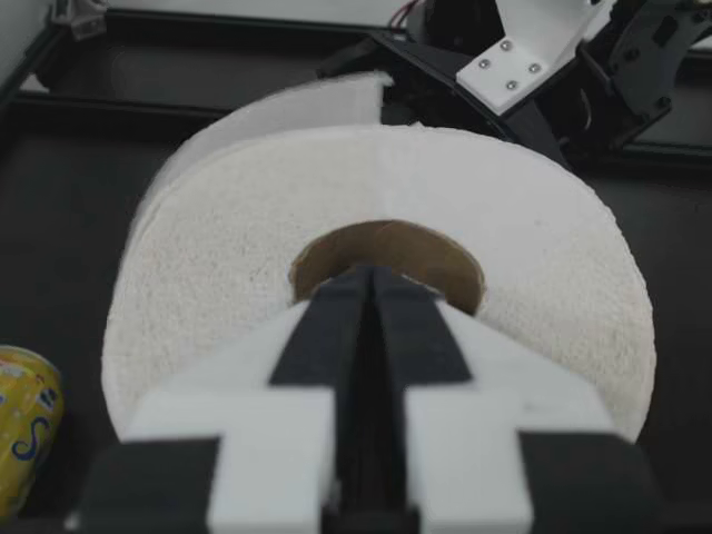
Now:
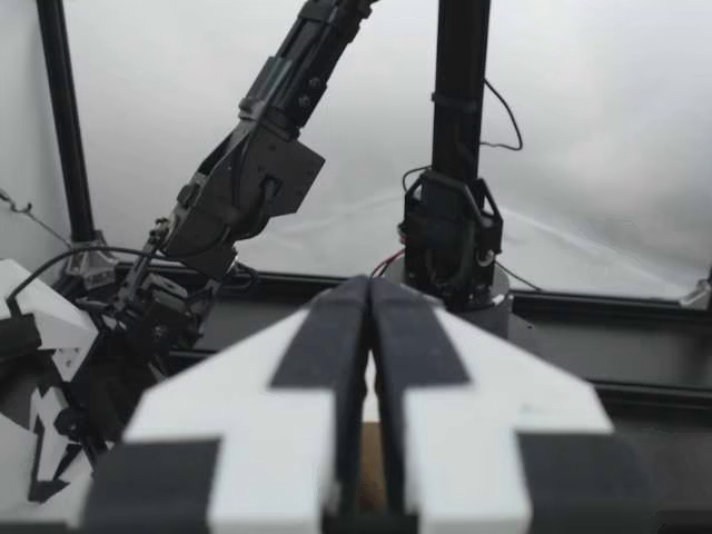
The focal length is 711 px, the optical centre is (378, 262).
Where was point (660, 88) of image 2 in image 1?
out of view
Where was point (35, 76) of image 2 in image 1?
out of view
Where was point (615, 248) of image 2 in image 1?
out of view
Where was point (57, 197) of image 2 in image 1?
out of view
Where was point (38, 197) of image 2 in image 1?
out of view
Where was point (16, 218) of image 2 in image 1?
out of view
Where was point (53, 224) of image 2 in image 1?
out of view
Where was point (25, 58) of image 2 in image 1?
out of view
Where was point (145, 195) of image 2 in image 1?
out of view
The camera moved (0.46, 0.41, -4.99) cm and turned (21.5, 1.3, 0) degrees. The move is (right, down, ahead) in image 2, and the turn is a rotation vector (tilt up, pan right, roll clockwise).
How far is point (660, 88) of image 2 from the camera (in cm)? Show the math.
Same point in image 1: out of view, so can't triangulate
Estimated depth ≈ 75.1 cm
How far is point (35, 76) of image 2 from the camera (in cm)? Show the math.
Same point in image 1: out of view, so can't triangulate
Estimated depth ≈ 71.4 cm
